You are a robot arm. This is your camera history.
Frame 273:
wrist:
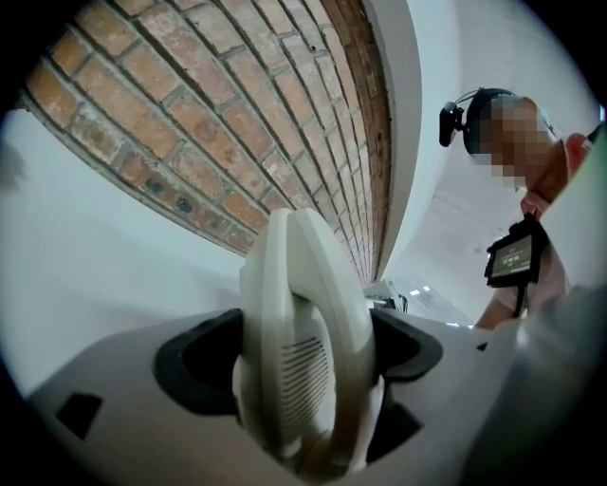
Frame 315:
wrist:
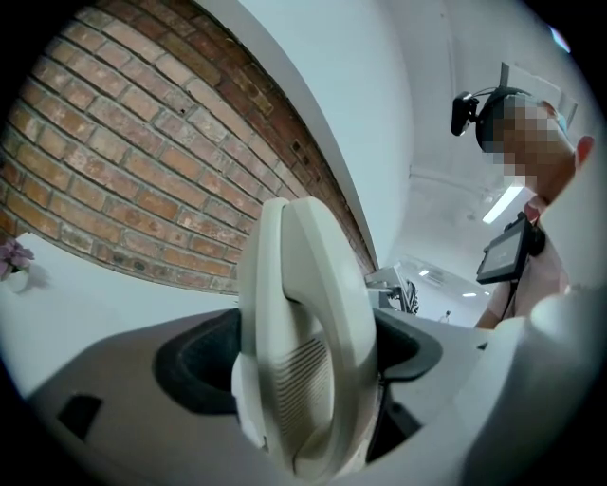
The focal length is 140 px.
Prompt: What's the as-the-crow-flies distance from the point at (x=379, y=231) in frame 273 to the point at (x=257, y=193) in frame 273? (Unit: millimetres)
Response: 1020

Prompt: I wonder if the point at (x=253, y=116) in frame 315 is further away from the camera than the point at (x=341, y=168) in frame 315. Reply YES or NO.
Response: NO

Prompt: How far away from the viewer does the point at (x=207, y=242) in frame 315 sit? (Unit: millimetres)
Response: 379

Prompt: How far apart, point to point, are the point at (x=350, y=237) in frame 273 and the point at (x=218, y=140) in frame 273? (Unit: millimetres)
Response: 679

